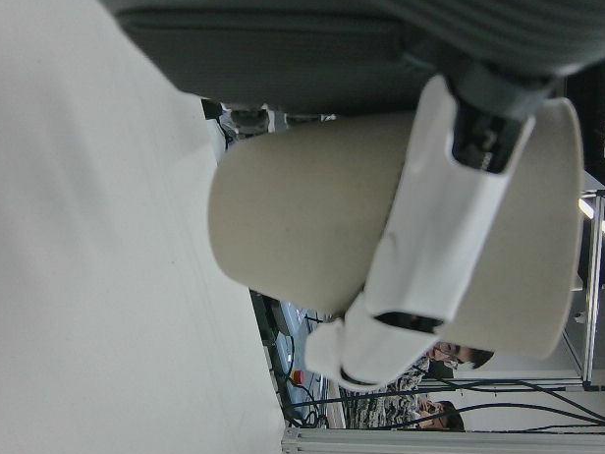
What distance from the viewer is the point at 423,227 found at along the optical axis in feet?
0.302

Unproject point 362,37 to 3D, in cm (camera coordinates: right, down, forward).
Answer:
(1.2, -3.7, 8.9)

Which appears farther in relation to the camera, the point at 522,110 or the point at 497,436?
the point at 497,436

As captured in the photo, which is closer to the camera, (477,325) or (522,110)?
(522,110)

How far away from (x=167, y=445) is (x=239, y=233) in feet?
1.211

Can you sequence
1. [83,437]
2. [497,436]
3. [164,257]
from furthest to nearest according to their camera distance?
[497,436] → [164,257] → [83,437]

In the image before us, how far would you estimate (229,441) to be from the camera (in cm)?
54.8

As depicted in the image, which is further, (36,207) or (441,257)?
(36,207)

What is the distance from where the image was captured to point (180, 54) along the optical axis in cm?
10.1

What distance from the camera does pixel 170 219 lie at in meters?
0.463

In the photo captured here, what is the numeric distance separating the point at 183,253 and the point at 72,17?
0.236 meters

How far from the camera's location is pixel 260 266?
0.136 meters

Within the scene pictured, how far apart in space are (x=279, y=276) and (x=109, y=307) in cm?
27.9

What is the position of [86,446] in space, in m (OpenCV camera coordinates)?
(-0.157, 0.160, 0.329)

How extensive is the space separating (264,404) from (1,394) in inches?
17.61

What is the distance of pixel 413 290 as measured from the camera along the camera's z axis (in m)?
0.097

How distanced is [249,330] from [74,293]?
0.334 m

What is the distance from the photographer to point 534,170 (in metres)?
0.108

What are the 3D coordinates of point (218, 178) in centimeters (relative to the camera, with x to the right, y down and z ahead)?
(-2.6, -1.5, 14.3)

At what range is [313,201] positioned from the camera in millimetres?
124

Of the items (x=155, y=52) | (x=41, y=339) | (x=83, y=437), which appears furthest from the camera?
(x=83, y=437)

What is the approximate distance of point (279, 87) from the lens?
0.108 meters

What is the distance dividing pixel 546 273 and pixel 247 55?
0.283 feet
